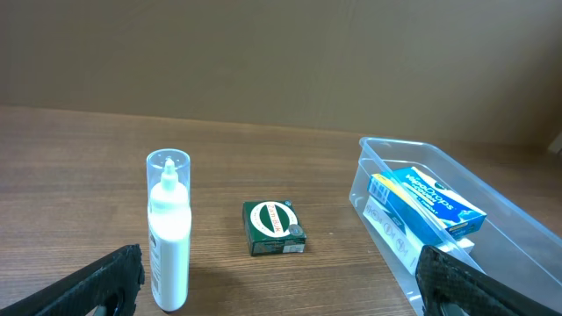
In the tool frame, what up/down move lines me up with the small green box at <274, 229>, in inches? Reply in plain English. For the arm to point straight at the small green box at <274, 229>, its up/down shift in the gripper's own frame is 5.5 in down.
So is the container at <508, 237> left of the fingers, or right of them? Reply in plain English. The side of the gripper that the container at <508, 237> is on is the right.
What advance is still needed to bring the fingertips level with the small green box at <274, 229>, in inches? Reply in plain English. The along-axis distance from the fingertips to the small green box at <274, 229> works out to 7.2 in.
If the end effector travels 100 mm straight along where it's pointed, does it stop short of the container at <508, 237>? yes
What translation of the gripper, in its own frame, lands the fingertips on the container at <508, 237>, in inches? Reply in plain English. Measured from the fingertips in gripper coordinates, the container at <508, 237> lies 9.9 in right, 5.7 in down and 6.9 in forward.
